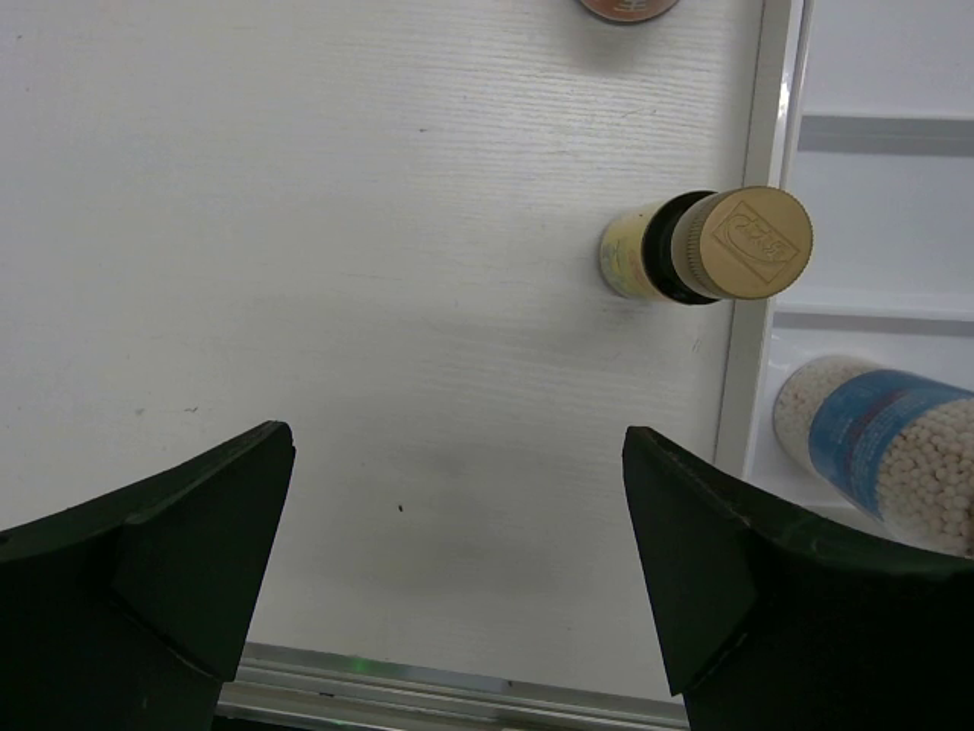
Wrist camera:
Determine the physical width of the cap seen at <741, 242>. Use inches. Format: JSON
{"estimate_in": 1.3}

From the camera, how far is the slim yellow bottle seen at <702, 247>? Use inches. Format: JSON
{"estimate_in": 5.8}

Find the distance between the cap seen at <741, 242> and the camera. Use inches. Format: JSON
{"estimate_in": 5.7}

